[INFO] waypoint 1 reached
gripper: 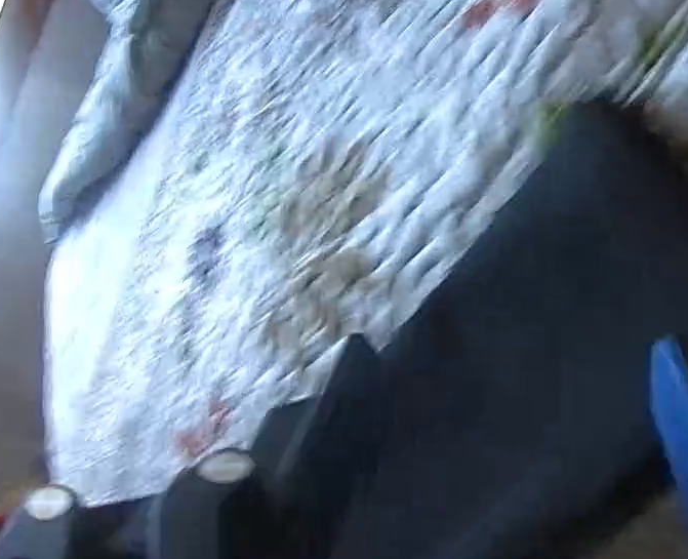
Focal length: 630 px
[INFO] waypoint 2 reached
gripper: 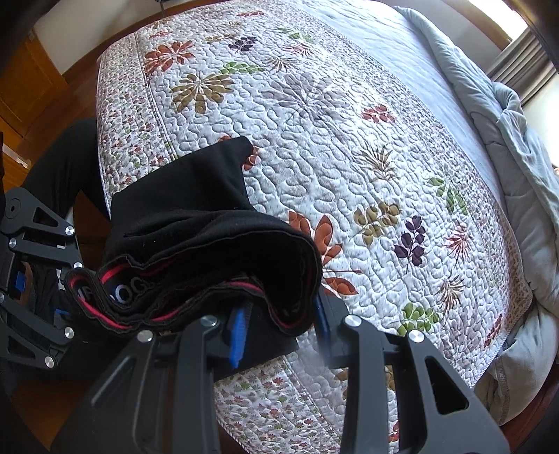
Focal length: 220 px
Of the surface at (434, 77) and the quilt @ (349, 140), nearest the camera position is the quilt @ (349, 140).
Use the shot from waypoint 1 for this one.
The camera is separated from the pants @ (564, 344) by 0.18 meters.
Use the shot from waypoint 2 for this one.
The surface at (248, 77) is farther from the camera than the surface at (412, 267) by 0.07 meters.
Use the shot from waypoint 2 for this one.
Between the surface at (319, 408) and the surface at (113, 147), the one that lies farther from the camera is the surface at (113, 147).
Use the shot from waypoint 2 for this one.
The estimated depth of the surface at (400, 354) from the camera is 0.06 meters.
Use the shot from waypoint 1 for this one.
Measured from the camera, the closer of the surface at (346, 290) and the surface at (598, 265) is the surface at (598, 265).
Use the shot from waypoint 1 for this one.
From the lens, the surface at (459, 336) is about 0.22 meters away.
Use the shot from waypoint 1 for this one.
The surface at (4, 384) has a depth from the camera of 2.89 meters.
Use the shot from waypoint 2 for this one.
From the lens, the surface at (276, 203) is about 0.30 meters away.
